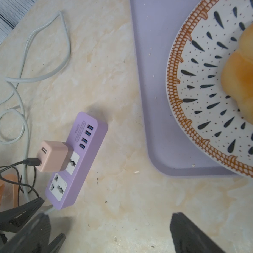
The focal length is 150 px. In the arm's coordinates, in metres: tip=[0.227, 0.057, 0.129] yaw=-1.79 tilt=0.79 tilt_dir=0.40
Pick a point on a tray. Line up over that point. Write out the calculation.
Tray: at (152, 107)
Going straight down, the gripper lands at: (156, 182)
Gap right in the picture ≈ -0.001 m
Gap up in the picture ≈ 0.099 m
Picture right, in the arm's axes = (cos(yaw), sin(yaw)) = (cos(-1.79), sin(-1.79)) = (-0.217, -0.976)
Picture up, in the arm's axes = (-sin(yaw), cos(yaw)) = (0.976, -0.217)
Move = gap right × picture right + gap up × picture up = -0.001 × (-0.217, -0.976) + 0.099 × (0.976, -0.217) = (0.097, -0.021) m
Target = tip + move = (0.227, 0.057) + (0.097, -0.021) = (0.324, 0.036) m
Length of the move = √(0.097² + (-0.021)²) = 0.099 m
Lined up before the move (within 0.02 m)? 0.099 ≥ 0.02, so no
